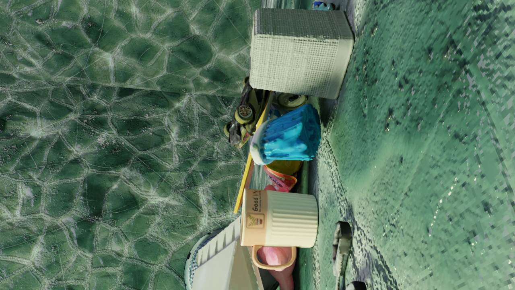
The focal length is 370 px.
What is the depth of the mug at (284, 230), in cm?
54.6
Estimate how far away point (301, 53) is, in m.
0.427
